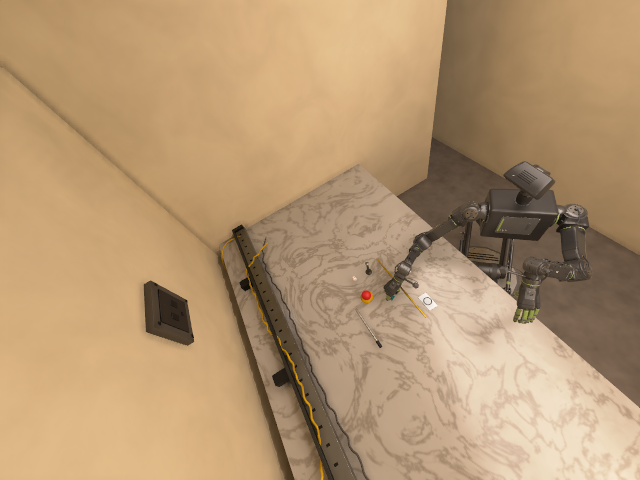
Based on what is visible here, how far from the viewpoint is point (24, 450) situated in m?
0.496

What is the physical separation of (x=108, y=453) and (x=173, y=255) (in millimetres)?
1047

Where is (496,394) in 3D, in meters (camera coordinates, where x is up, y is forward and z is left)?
(-0.725, 1.187, -0.828)

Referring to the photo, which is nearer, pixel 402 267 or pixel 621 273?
pixel 402 267

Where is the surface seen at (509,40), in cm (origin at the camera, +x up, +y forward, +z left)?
(158.0, 200.4, -150.1)

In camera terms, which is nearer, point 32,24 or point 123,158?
point 32,24

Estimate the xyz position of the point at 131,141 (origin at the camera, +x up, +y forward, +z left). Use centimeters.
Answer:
(55.3, 142.1, 105.9)

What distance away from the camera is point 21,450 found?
1.615 ft

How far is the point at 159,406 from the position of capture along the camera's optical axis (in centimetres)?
83.7

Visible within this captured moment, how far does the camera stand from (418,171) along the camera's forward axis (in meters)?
2.829

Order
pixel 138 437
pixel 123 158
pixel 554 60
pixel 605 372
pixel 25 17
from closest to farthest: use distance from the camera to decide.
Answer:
1. pixel 138 437
2. pixel 25 17
3. pixel 123 158
4. pixel 605 372
5. pixel 554 60

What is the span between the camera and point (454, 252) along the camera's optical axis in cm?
162.4

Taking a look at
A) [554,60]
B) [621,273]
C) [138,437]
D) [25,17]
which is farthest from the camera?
[621,273]

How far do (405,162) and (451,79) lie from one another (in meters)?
1.003

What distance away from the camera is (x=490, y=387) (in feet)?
3.960

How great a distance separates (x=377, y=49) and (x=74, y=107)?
5.827 ft

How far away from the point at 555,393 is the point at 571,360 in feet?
0.592

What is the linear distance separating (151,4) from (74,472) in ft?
5.460

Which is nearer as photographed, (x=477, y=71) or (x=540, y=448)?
(x=540, y=448)

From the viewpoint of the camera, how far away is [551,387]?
1.153 meters

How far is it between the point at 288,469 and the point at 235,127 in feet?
6.612

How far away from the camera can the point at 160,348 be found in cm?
98.8

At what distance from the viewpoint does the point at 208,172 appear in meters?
1.741
